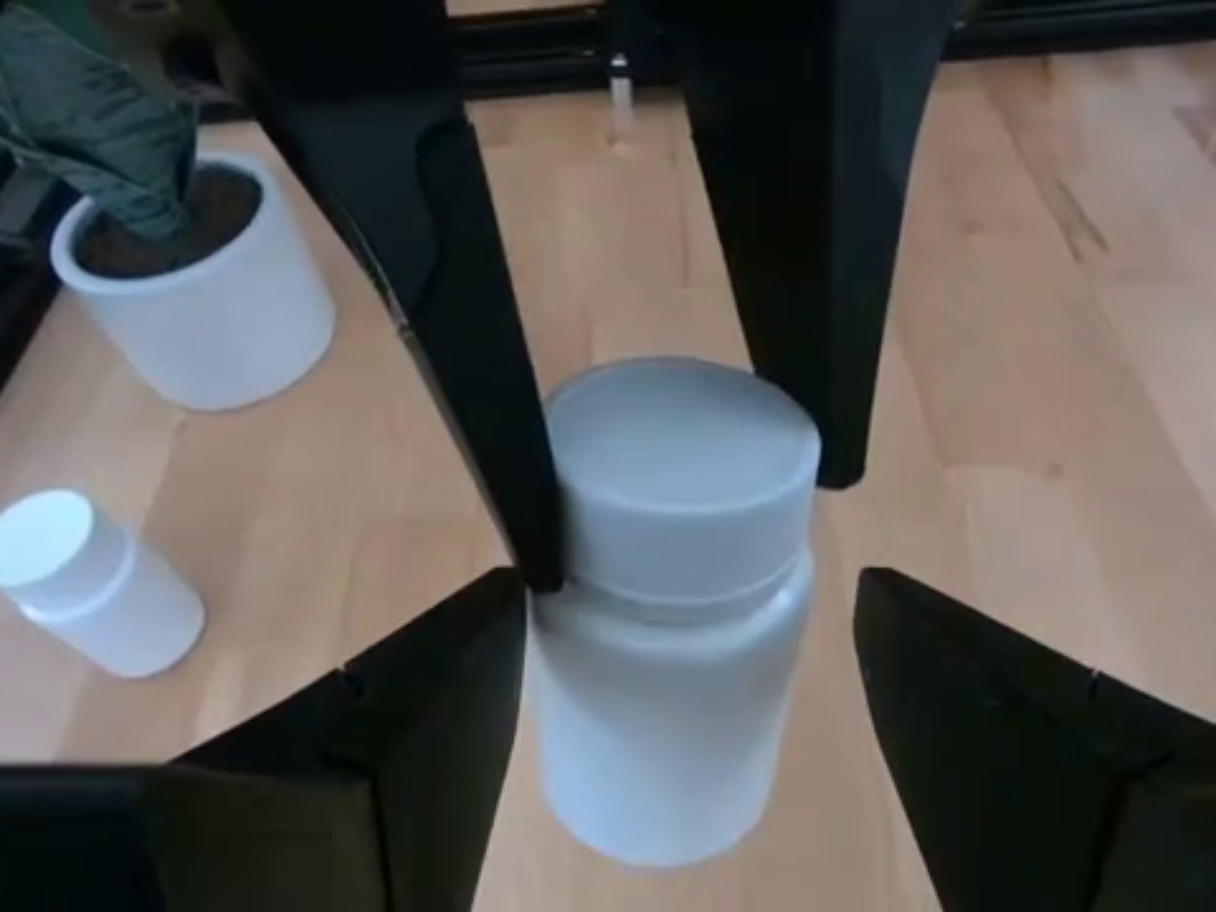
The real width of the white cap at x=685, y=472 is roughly 0.029 metres.
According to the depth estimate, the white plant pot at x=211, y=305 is 0.327 metres from the camera.
